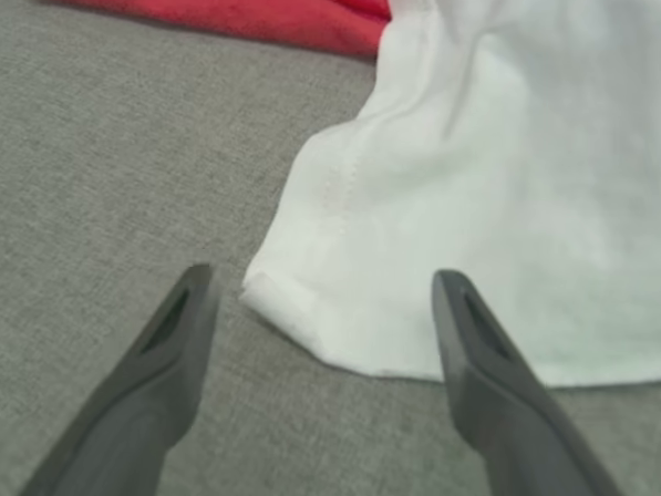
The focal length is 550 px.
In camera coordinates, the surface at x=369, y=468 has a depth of 10.5 cm.
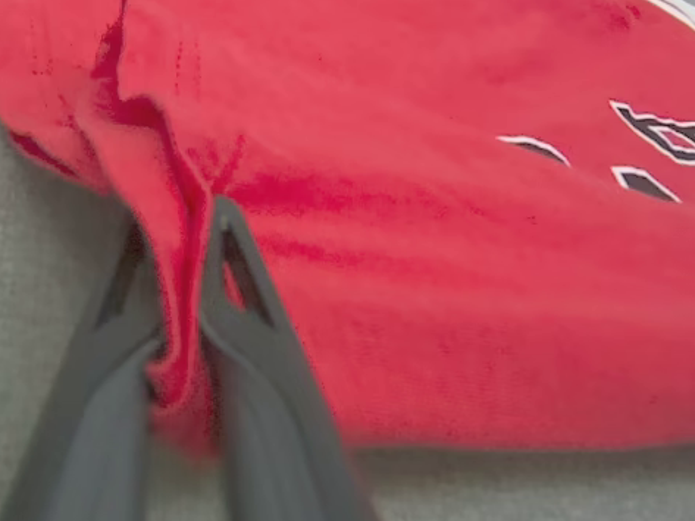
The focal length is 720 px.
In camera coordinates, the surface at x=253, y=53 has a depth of 19.8 cm.
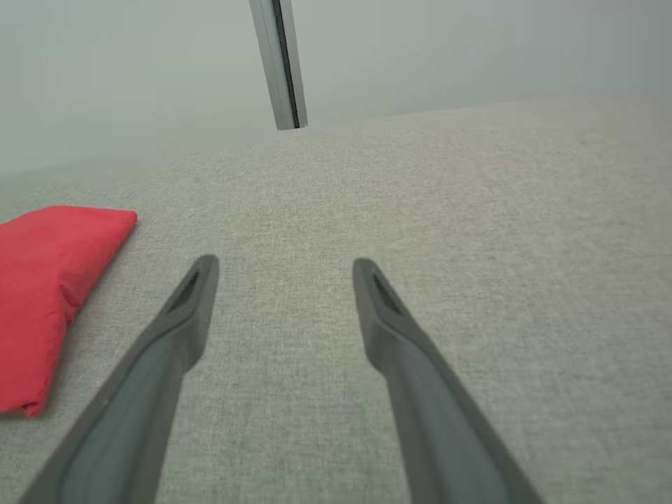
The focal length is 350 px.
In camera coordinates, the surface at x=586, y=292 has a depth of 17.9 cm.
